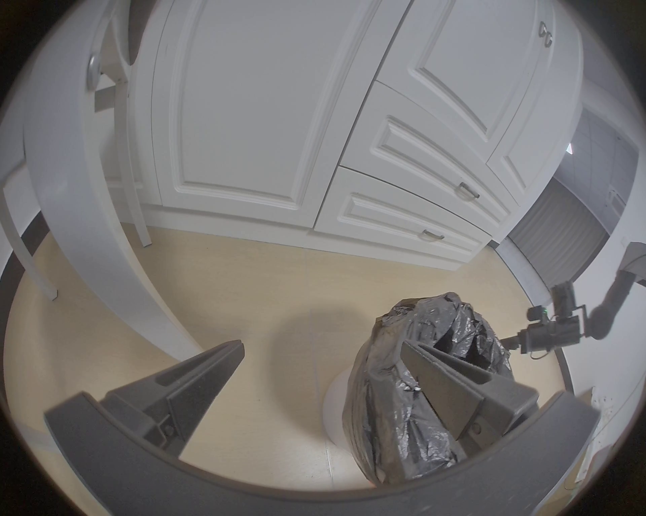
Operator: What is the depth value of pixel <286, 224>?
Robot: Depth: 0.449 m.
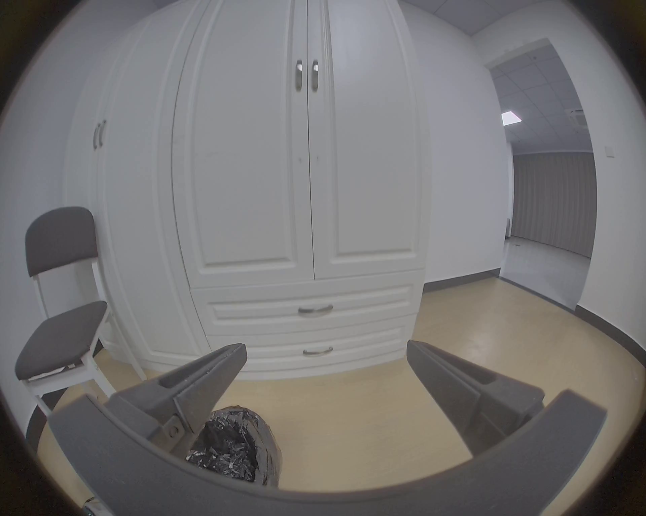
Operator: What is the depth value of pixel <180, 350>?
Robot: Depth: 0.519 m.
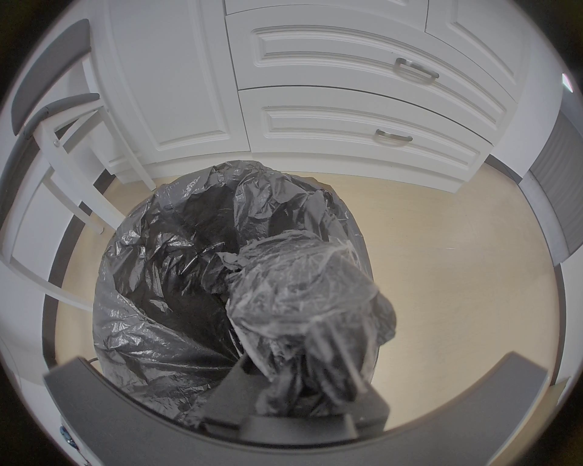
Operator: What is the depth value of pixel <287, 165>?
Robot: Depth: 0.481 m.
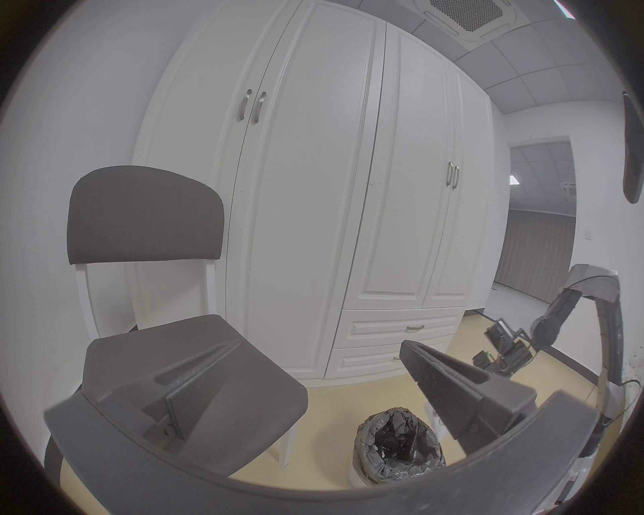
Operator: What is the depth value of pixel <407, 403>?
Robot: Depth: 0.631 m.
